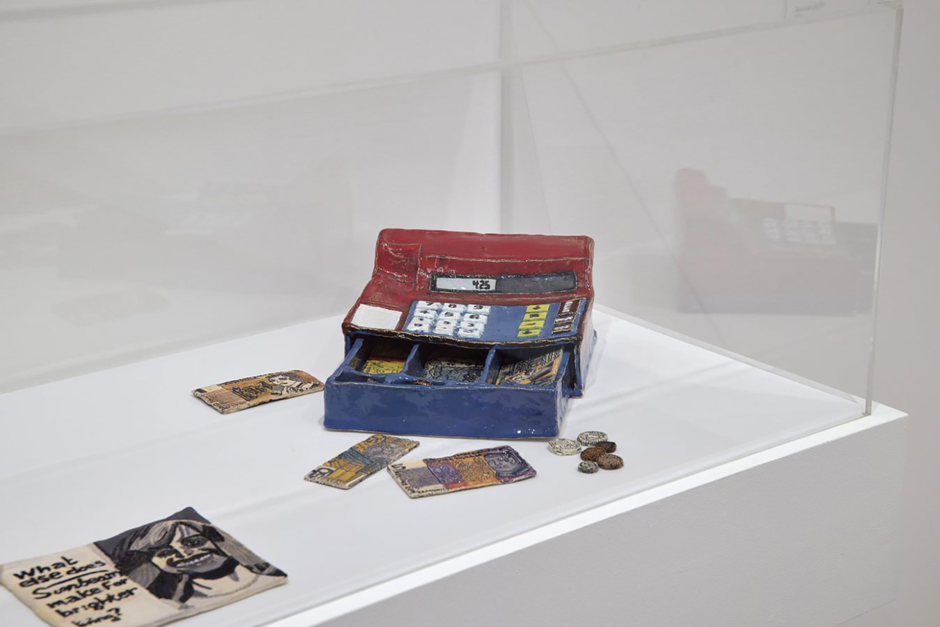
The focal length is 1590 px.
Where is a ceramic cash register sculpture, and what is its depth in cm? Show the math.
Location: (465, 336)
Edge pixels: (326, 384), (593, 292)
Span in the image = √((593 − 326)² + (384 − 292)²) = 282 px
Real span ≈ 29.9 cm
Distance from the camera = focal length × real span ÷ span in the image = 1590 × 29.9 ÷ 282 = 168.6 cm
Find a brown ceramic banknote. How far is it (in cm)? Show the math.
Location: (461, 471)
Edge pixels: (396, 478), (528, 464)
Span in the image = √((528 − 396)² + (478 − 464)²) = 133 px
Real span ≈ 12.6 cm
Distance from the camera = focal length × real span ÷ span in the image = 1590 × 12.6 ÷ 133 = 150.6 cm
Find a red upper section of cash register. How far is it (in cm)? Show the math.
Location: (469, 272)
Edge pixels: (367, 283), (591, 260)
Span in the image = √((591 − 367)² + (283 − 260)²) = 225 px
Real span ≈ 25.2 cm
Distance from the camera = focal length × real span ÷ span in the image = 1590 × 25.2 ÷ 225 = 178.1 cm
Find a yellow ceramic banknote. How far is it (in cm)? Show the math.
Location: (258, 390)
Edge pixels: (193, 395), (320, 381)
Span in the image = √((320 − 193)² + (395 − 381)²) = 128 px
Real span ≈ 13.8 cm
Distance from the camera = focal length × real span ÷ span in the image = 1590 × 13.8 ÷ 128 = 171.4 cm
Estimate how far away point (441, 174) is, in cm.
207.8
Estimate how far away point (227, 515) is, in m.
1.454
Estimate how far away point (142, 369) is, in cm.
180.5
